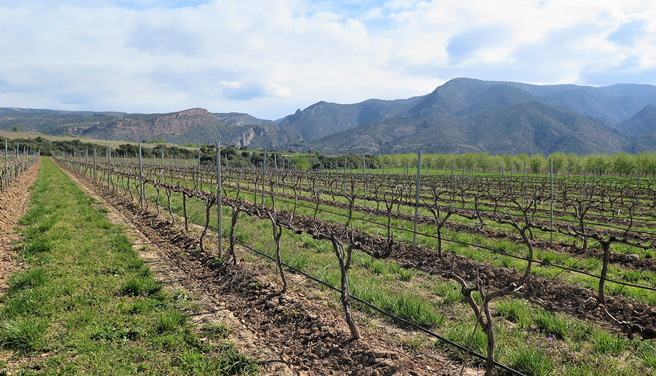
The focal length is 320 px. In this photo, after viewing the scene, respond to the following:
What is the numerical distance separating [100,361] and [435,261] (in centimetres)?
607

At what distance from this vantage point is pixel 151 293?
16.9 ft

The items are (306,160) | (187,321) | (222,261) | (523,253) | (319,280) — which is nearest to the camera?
(187,321)

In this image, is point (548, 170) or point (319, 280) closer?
point (319, 280)

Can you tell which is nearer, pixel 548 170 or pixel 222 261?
pixel 222 261

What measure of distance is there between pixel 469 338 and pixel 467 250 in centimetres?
455

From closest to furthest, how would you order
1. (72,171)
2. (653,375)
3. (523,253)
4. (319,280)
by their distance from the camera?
(653,375), (319,280), (523,253), (72,171)

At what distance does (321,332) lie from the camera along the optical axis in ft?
13.0

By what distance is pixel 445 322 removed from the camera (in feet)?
14.4

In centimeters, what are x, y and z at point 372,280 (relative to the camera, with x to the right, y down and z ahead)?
(81, 168, 585)

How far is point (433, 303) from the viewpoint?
16.7 ft

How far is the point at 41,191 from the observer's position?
16.1 meters

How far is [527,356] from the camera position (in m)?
3.37

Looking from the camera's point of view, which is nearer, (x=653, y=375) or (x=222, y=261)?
(x=653, y=375)

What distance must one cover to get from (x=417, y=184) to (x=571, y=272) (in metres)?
3.59

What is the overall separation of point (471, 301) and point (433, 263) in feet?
15.0

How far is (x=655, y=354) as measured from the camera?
11.9ft

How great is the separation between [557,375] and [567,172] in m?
76.1

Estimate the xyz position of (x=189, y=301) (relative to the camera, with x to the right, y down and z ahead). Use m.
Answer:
(-2.11, 1.73, 4.93)

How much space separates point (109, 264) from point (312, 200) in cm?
1081

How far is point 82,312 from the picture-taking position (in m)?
4.34

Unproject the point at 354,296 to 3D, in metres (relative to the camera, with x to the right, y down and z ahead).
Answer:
(0.40, 1.62, 4.82)
